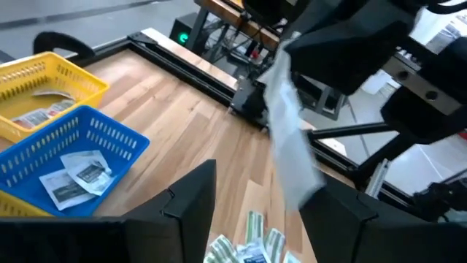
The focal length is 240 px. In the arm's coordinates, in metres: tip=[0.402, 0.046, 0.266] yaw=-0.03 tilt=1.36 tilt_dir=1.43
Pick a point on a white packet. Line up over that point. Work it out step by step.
White packet: at (68, 194)
Spot straight below the gripper: (256, 174)
Gap right in the image ≈ -0.126 m
Gap up in the image ≈ 0.123 m (measured parallel to the ground, though from here the point appears below the landing spot)
Image right, in the arm's axes = (cos(yaw), sin(yaw)) = (cos(-0.03), sin(-0.03)) = (1.000, -0.030)
Image up, in the arm's axes = (-sin(yaw), cos(yaw)) = (0.030, 1.000)
Move = gap right · image right + gap up · image up = -0.126 · (1.000, -0.030) + 0.123 · (0.030, 1.000) = (-0.122, 0.127) m
Target = tip + move = (0.402, 0.046) + (-0.122, 0.127) = (0.280, 0.173) m
Length of the move = √((-0.122)² + 0.127²) = 0.176 m
Already lined up (within 0.02 m)? 0.176 ≥ 0.02, so no
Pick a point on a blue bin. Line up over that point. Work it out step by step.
Blue bin: at (85, 131)
Spot straight below the gripper: (256, 174)
Gap right in the image ≈ -0.159 m
Gap up in the image ≈ 0.221 m
Image right, in the arm's axes = (cos(yaw), sin(yaw)) = (cos(-0.03), sin(-0.03)) = (1.000, -0.030)
Image up, in the arm's axes = (-sin(yaw), cos(yaw)) = (0.030, 1.000)
Move = gap right · image right + gap up · image up = -0.159 · (1.000, -0.030) + 0.221 · (0.030, 1.000) = (-0.152, 0.226) m
Target = tip + move = (0.402, 0.046) + (-0.152, 0.226) = (0.250, 0.272) m
Length of the move = √((-0.152)² + 0.226²) = 0.272 m
Already lined up (within 0.02 m)? 0.272 ≥ 0.02, so no
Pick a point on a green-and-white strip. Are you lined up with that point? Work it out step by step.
Green-and-white strip: at (255, 223)
Spot straight below the gripper: (256, 174)
Gap right in the image ≈ 0.151 m
Gap up in the image ≈ 0.173 m (measured parallel to the ground, though from here the point appears below the landing spot)
Image right, in the arm's axes = (cos(yaw), sin(yaw)) = (cos(-0.03), sin(-0.03)) = (1.000, -0.030)
Image up, in the arm's axes = (-sin(yaw), cos(yaw)) = (0.030, 1.000)
Move = gap right · image right + gap up · image up = 0.151 · (1.000, -0.030) + 0.173 · (0.030, 1.000) = (0.156, 0.168) m
Target = tip + move = (0.402, 0.046) + (0.156, 0.168) = (0.558, 0.214) m
Length of the move = √(0.156² + 0.168²) = 0.229 m
Lined up (within 0.02 m)? 0.229 ≥ 0.02, so no
